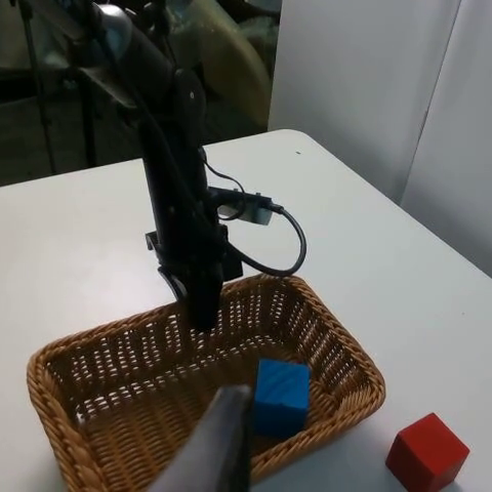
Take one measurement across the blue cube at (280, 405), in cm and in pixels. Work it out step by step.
Physical size: about 7.1 cm
Edge pixels: (276, 437), (286, 363)
Apparent size = sqrt((286 - 276)^2 + (437 - 363)^2) = 75 px
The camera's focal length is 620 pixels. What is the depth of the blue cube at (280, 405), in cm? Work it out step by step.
Depth = focal length * physical size / apparent size = 620 * 7.1 / 75 = 58.7 cm
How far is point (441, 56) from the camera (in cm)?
89.4
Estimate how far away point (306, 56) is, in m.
1.144
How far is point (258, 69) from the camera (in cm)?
184.2
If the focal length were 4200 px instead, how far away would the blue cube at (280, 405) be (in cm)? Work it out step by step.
Depth = focal length * physical size / apparent size = 4200 * 7.1 / 75 = 397.6 cm
